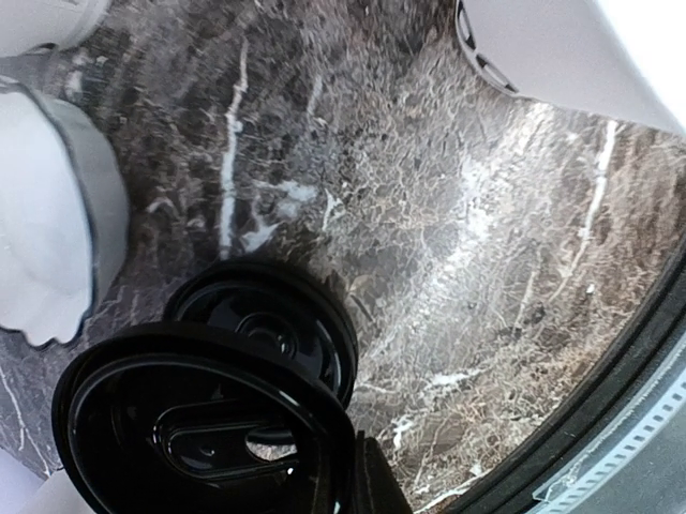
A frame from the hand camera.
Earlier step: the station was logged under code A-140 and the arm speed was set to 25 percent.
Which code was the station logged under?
The station was logged under code A-140.
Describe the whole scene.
Shiny black round plastic pieces sit near the bottom of the view, over a brown and grey marble-patterned surface with white veins. A white bowl with a wavy, dark-edged rim is on the left, and parts of other white objects show in the upper corners. A curved dark edge runs along the lower right.
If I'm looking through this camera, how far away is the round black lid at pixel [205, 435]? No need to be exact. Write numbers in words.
ten centimetres
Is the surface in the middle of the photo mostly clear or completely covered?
Mostly clear
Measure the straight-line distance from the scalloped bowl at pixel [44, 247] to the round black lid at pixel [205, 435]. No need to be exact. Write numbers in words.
sixteen centimetres
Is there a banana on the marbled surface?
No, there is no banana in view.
